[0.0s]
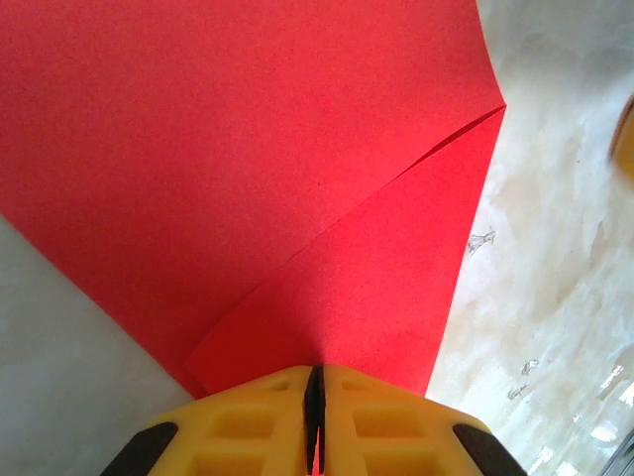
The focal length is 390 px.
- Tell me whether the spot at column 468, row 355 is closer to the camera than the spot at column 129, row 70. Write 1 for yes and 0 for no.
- 0
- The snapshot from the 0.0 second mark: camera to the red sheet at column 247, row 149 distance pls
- About 7.0 centimeters.
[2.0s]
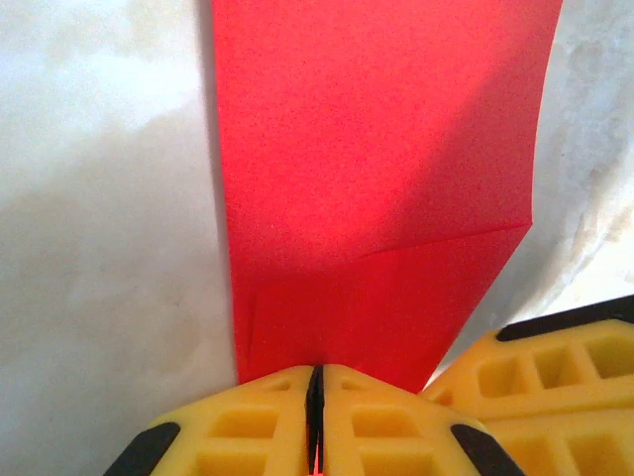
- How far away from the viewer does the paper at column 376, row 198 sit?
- About 8.7 centimeters.
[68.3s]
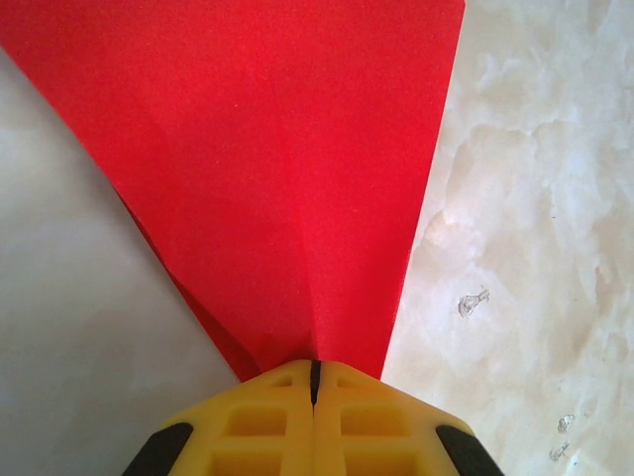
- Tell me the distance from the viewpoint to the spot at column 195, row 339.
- About 8.3 centimeters.
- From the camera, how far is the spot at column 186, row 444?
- About 5.8 centimeters.
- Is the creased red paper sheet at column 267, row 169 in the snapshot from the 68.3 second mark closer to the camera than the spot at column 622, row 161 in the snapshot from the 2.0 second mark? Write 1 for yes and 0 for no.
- 1
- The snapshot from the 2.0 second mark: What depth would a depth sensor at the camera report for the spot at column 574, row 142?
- About 13.1 centimeters.
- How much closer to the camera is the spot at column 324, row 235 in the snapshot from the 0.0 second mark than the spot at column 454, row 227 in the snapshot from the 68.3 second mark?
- 3.4 centimeters.
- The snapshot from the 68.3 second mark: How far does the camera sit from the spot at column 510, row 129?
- About 12.9 centimeters.
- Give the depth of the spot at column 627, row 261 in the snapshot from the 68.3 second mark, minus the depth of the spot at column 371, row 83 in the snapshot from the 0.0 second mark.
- 8.6 centimeters.
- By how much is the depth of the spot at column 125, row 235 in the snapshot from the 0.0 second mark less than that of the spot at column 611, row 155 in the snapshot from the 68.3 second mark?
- 9.5 centimeters.
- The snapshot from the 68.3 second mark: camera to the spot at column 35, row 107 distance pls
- About 6.9 centimeters.
